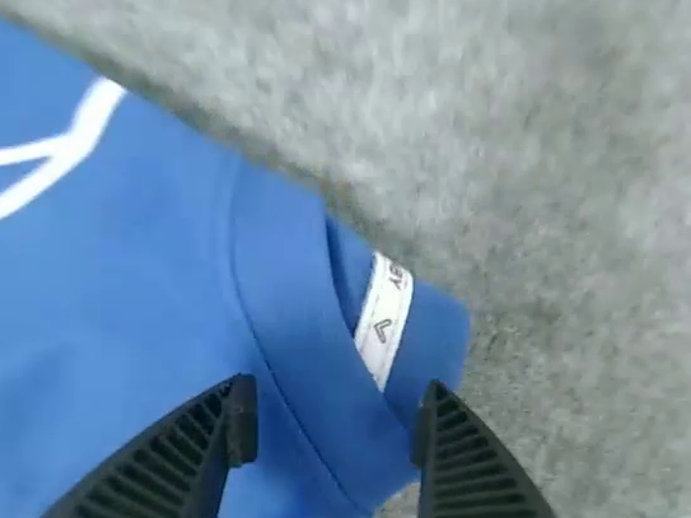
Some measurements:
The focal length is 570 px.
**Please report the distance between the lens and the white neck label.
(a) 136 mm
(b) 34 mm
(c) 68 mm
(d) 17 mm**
(a)

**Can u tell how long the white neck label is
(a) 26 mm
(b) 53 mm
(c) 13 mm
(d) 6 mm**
(a)

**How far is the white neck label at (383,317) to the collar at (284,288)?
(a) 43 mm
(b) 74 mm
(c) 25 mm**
(c)

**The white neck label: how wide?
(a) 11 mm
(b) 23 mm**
(a)

